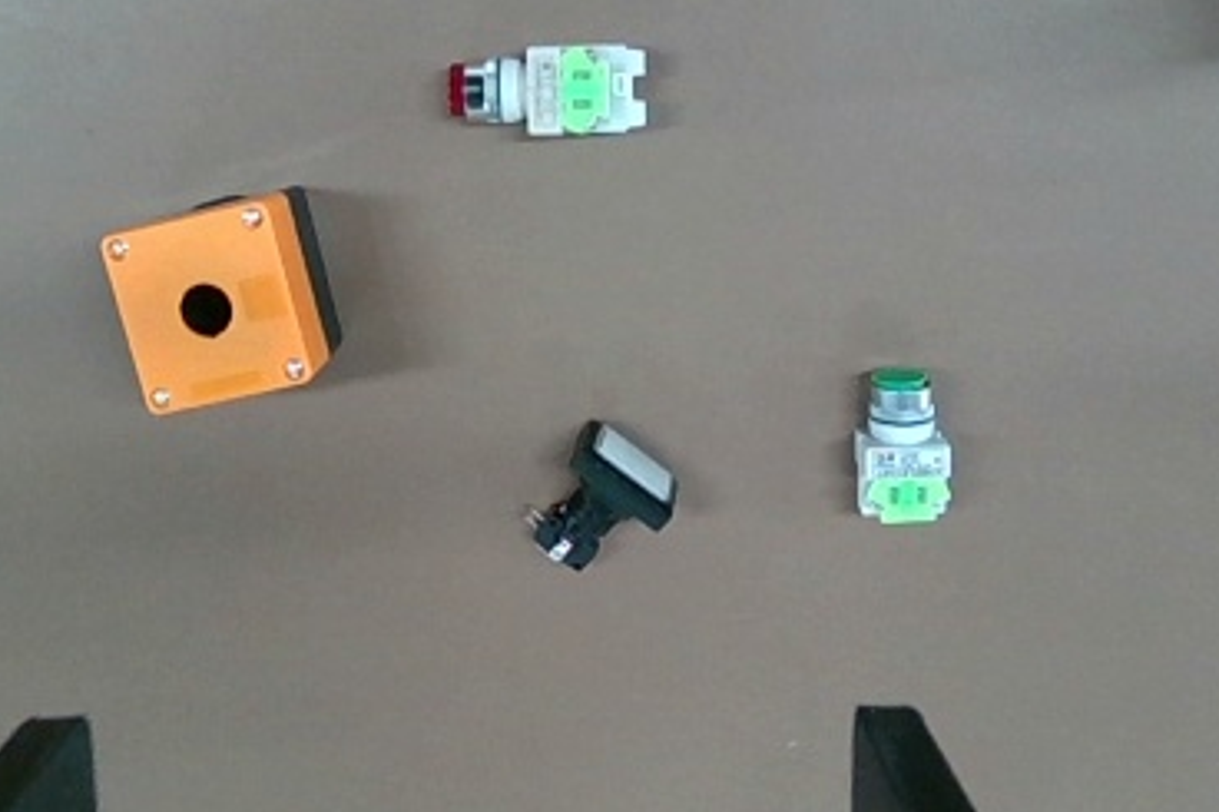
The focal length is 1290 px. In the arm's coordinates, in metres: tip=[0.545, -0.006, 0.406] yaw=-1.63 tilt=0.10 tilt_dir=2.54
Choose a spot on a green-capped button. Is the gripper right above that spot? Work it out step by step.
Green-capped button: pixel (902, 445)
Where the gripper would land: (591, 225)
Offset right in the image ~ 0.134 m
Offset up in the image ~ -0.093 m
Image right, in the arm's axes = (cos(yaw), sin(yaw)) = (cos(-1.63), sin(-1.63)) = (-0.059, -0.998)
Image up, in the arm's axes = (-sin(yaw), cos(yaw)) = (0.998, -0.059)
Move = offset right * image right + offset up * image up = 0.134 * (-0.059, -0.998) + (-0.093) * (0.998, -0.059) = (-0.101, -0.128) m
Goal = tip + move = (0.545, -0.006) + (-0.101, -0.128) = (0.444, -0.134) m
Distance to move = sqrt((-0.101)**2 + (-0.128)**2) = 0.163 m
Lined up (within 0.02 m)? 0.163 >= 0.02, so no
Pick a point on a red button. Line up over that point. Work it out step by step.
Red button: pixel (554, 91)
Where the gripper would land: (591, 225)
Offset right in the image ~ -0.014 m
Offset up in the image ~ 0.060 m
Image right, in the arm's axes = (cos(yaw), sin(yaw)) = (cos(-1.63), sin(-1.63)) = (-0.059, -0.998)
Image up, in the arm's axes = (-sin(yaw), cos(yaw)) = (0.998, -0.059)
Move = offset right * image right + offset up * image up = -0.014 * (-0.059, -0.998) + 0.060 * (0.998, -0.059) = (0.061, 0.010) m
Goal = tip + move = (0.545, -0.006) + (0.061, 0.010) = (0.606, 0.004) m
Distance to move = sqrt(0.061**2 + 0.010**2) = 0.062 m
Lined up to begin with (within 0.02 m)? 0.062 >= 0.02, so no
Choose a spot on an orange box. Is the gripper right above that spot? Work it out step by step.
Orange box: pixel (213, 299)
Where the gripper would land: (591, 225)
Offset right in the image ~ -0.153 m
Offset up in the image ~ -0.020 m
Image right, in the arm's axes = (cos(yaw), sin(yaw)) = (cos(-1.63), sin(-1.63)) = (-0.059, -0.998)
Image up, in the arm's axes = (-sin(yaw), cos(yaw)) = (0.998, -0.059)
Move = offset right * image right + offset up * image up = -0.153 * (-0.059, -0.998) + (-0.020) * (0.998, -0.059) = (-0.011, 0.154) m
Goal = tip + move = (0.545, -0.006) + (-0.011, 0.154) = (0.534, 0.148) m
Distance to move = sqrt((-0.011)**2 + 0.154**2) = 0.154 m
Lined up (within 0.02 m)? 0.154 >= 0.02, so no
